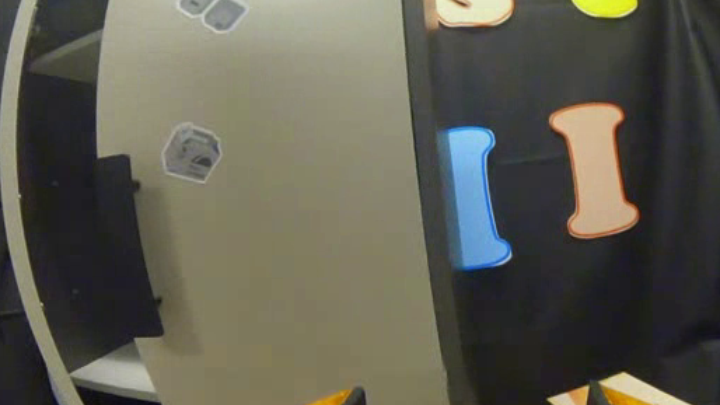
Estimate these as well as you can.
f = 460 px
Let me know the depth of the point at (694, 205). Roughly 74.5 centimeters.
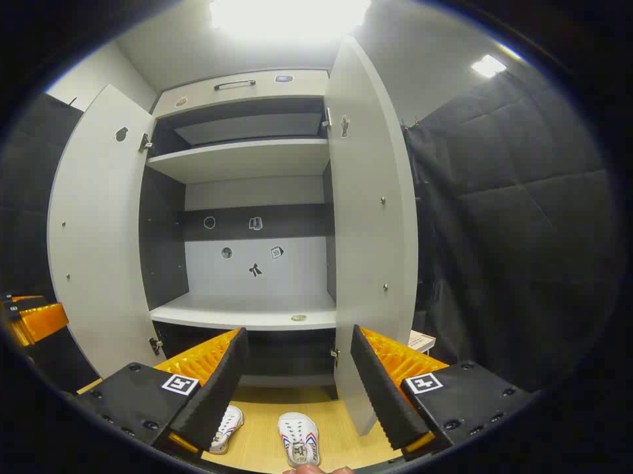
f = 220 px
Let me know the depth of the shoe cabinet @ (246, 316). Roughly 42.7 centimeters.
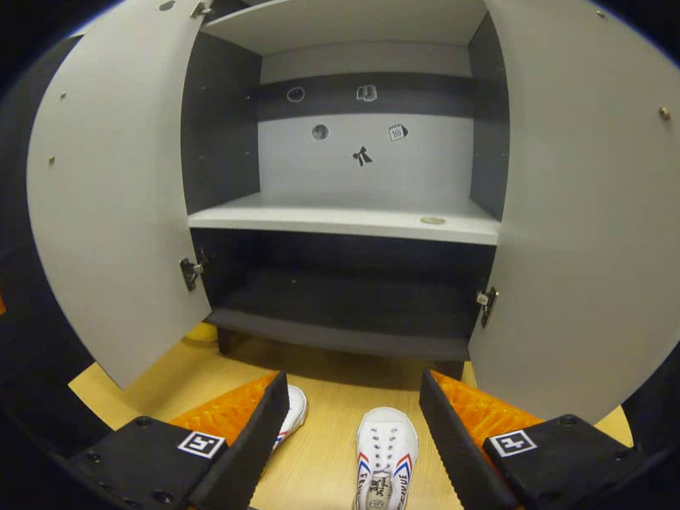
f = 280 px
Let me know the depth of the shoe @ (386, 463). Roughly 22.5 centimeters.
